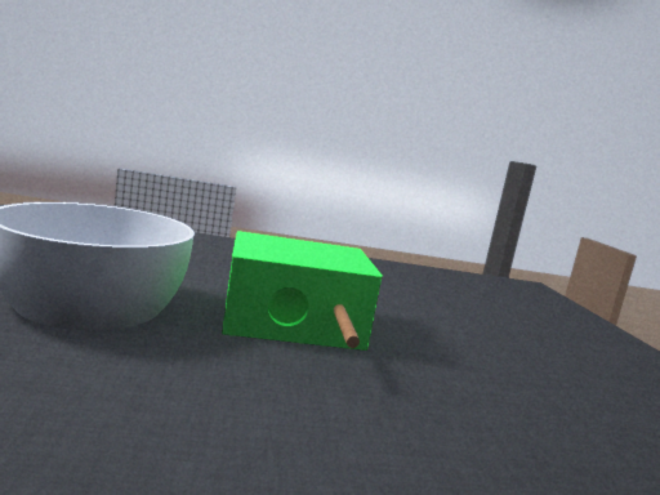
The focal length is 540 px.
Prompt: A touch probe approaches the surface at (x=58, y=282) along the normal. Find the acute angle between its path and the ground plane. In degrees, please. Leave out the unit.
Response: 10

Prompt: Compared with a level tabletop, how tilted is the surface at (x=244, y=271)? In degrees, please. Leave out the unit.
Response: 90

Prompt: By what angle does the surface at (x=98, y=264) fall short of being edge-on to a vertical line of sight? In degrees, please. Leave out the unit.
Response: 3

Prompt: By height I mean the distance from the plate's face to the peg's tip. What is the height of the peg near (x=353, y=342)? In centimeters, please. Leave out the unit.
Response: 5

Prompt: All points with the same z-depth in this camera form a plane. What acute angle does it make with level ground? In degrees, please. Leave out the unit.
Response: 78

